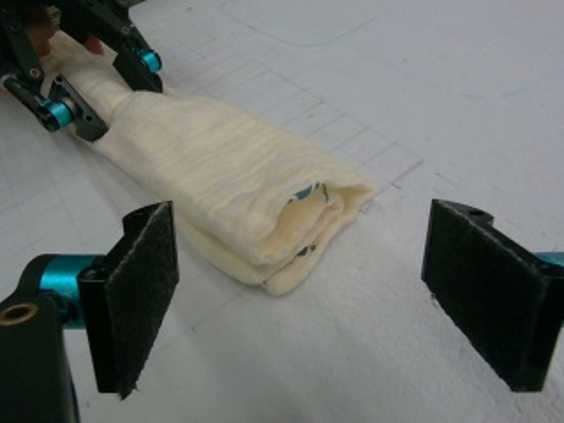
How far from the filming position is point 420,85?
24.9 centimetres

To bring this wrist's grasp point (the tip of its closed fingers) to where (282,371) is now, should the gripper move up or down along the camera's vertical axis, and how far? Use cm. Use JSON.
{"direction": "down", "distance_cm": 5.3}

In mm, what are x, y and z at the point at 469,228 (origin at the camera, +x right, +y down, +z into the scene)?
(41, 4, 86)

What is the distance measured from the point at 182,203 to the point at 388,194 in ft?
0.328

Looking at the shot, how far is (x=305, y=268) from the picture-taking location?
16.7cm

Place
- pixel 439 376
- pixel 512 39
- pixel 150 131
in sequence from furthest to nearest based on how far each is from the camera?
pixel 512 39
pixel 150 131
pixel 439 376

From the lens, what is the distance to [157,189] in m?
0.189

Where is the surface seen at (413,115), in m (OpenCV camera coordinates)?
(0.077, -0.057, 0.230)

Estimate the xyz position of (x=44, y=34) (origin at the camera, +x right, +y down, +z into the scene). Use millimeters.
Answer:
(-156, -117, 242)

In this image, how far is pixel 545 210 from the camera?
177 millimetres

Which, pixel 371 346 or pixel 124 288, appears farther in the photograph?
pixel 371 346

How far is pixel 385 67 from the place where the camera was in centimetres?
26.6

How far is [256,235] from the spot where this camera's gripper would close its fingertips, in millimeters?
40

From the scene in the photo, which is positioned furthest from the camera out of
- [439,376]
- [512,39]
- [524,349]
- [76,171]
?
[512,39]

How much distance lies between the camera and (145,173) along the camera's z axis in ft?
0.641

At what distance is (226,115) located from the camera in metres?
0.203

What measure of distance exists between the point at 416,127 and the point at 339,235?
0.088 metres

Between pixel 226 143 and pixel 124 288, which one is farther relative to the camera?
pixel 226 143

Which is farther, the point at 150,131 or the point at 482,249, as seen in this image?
the point at 150,131

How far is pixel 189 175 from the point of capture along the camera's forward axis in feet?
0.590

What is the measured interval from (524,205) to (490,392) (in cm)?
8.9

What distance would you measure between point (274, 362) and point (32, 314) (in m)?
0.101

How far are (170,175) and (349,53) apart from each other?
17.5 centimetres

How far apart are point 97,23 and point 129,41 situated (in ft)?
0.071

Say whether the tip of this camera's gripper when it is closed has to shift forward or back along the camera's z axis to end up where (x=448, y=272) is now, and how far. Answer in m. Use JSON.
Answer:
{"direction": "back", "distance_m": 0.018}

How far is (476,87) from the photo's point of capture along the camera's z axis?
0.791 feet

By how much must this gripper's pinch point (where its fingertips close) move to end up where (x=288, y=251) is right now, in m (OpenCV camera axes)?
(0.000, 0.010, 0.043)
